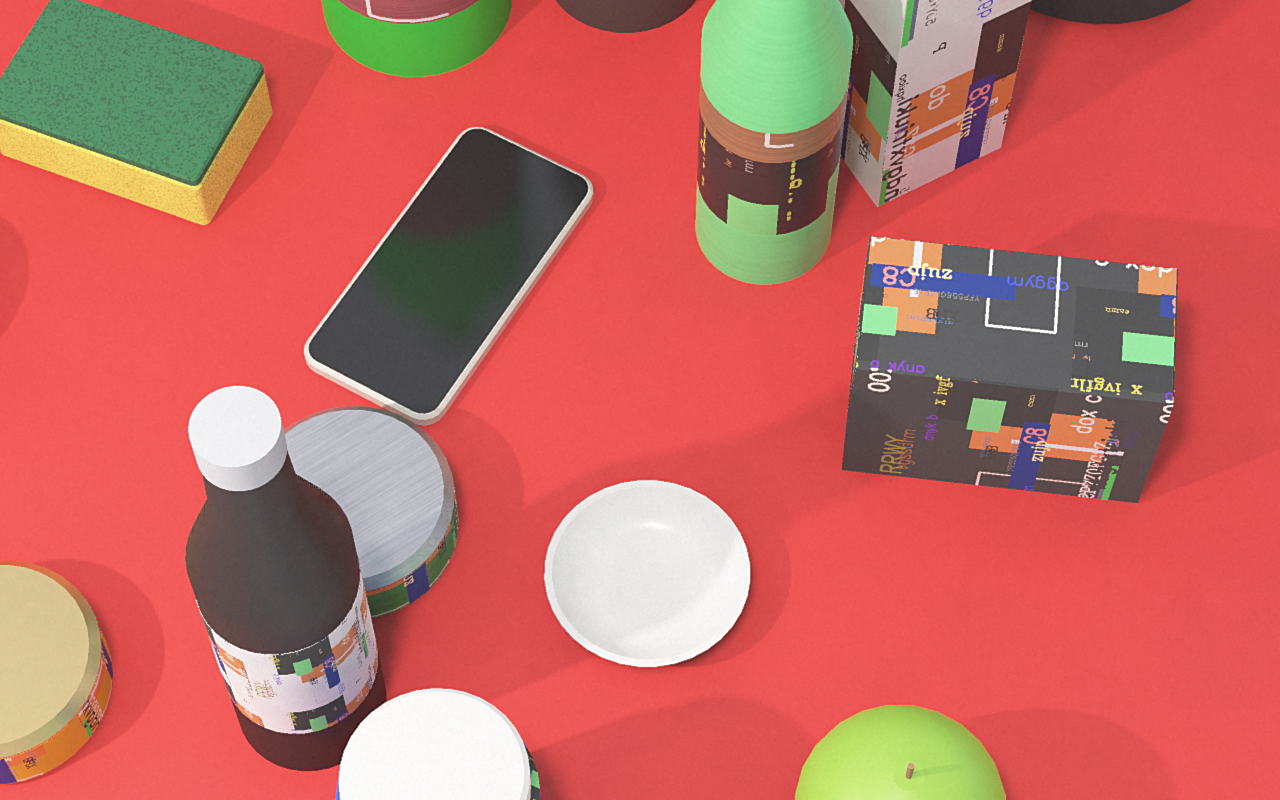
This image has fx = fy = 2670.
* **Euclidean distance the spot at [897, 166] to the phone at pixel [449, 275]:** 0.20 meters
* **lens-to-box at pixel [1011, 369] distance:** 1.04 meters
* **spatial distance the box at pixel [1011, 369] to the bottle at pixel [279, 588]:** 0.31 meters
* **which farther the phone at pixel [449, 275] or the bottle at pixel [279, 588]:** The phone
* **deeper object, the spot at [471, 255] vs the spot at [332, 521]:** The spot at [471, 255]
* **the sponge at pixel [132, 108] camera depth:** 1.16 meters
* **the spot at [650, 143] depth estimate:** 1.20 meters
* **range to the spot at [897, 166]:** 1.16 meters
